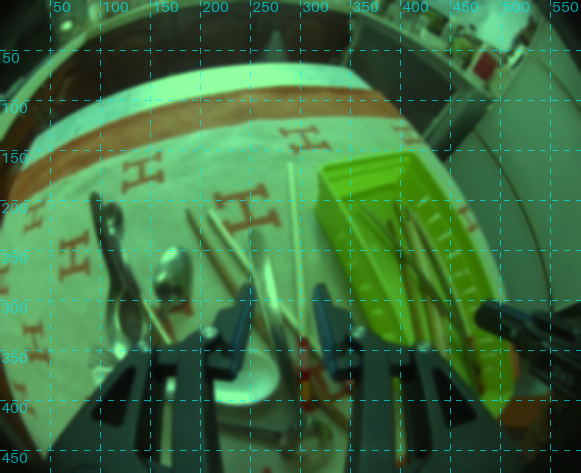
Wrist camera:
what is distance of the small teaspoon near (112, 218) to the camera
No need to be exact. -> 0.15 m.
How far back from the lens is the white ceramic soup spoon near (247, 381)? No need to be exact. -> 0.12 m.
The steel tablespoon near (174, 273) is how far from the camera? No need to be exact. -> 0.14 m.
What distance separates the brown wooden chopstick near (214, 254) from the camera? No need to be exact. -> 0.16 m.
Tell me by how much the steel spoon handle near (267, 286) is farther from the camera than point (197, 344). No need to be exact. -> 0.09 m.
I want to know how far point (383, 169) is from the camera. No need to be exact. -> 0.19 m.
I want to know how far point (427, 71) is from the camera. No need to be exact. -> 0.46 m.
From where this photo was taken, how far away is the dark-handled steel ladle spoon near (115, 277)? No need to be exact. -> 0.13 m.
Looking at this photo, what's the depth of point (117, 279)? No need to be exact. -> 0.13 m.
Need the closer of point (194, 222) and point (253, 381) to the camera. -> Point (253, 381).
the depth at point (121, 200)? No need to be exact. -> 0.17 m.
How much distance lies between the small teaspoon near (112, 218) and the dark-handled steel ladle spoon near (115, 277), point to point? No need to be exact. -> 0.05 m.
